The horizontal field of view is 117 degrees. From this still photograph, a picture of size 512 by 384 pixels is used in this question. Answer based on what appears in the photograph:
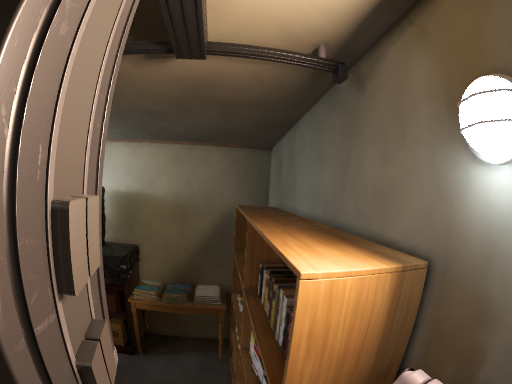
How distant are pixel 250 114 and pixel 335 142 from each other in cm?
78.5

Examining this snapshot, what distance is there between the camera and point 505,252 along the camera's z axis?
324mm

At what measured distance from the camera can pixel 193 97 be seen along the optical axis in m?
1.500

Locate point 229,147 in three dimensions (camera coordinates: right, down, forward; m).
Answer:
(-0.295, -0.495, 2.743)

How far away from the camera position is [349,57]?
3.131 feet

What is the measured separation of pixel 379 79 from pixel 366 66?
0.131 m

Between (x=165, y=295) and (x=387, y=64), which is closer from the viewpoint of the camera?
(x=387, y=64)

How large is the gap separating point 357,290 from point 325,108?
1.115m

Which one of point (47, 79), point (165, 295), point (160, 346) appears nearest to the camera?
point (47, 79)

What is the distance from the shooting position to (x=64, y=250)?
84 mm

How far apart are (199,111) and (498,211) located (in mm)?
1793

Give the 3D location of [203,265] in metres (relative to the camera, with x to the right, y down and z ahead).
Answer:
(-0.598, 0.838, 2.728)

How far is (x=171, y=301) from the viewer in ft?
7.293

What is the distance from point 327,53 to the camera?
0.951 m

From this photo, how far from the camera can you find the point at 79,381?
8.1 cm

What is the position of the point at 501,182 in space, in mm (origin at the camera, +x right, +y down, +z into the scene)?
(524, -20, 351)

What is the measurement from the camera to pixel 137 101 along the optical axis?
1.527 metres

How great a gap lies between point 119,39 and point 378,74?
95.7 centimetres

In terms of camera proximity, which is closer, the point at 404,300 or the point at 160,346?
the point at 404,300

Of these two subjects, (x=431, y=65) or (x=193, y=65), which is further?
(x=193, y=65)

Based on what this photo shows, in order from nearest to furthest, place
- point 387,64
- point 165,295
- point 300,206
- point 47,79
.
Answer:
1. point 47,79
2. point 387,64
3. point 300,206
4. point 165,295

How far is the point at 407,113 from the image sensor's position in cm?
67.9

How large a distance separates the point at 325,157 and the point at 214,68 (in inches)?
29.93
